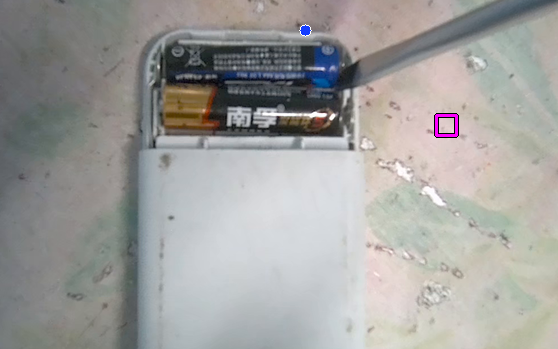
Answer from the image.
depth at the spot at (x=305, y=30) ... 11.0 centimeters.
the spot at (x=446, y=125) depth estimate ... 12.0 centimeters.
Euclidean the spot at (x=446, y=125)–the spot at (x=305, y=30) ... 5.0 centimeters.
